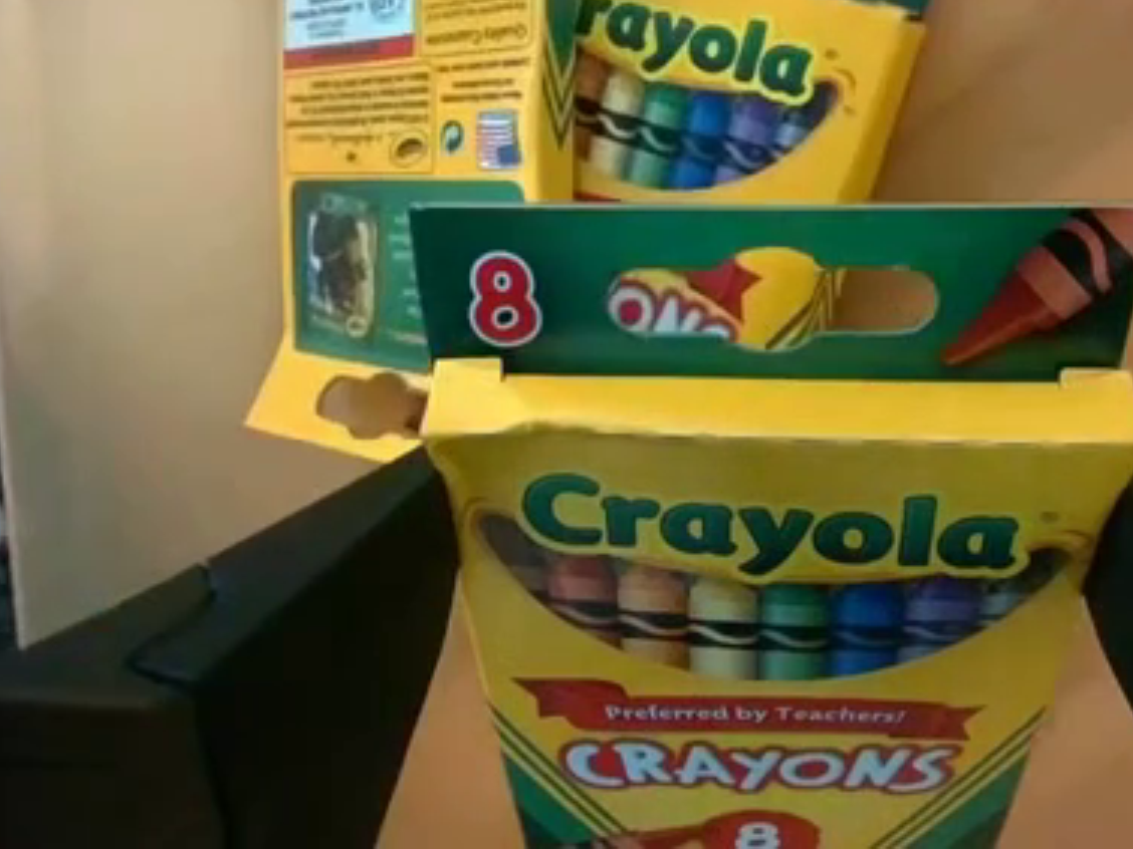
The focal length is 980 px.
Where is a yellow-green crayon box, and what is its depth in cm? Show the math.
Pixel: (778, 531)
Edges: (459, 526), (1101, 526)
Apparent size = 1101 - 459 = 642 px
Actual size ~ 6.3 cm
Distance = focal length * actual size / apparent size = 980 * 6.3 / 642 = 9.6 cm
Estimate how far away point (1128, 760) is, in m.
0.152
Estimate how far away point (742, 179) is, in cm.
15.1
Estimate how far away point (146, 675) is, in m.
0.059
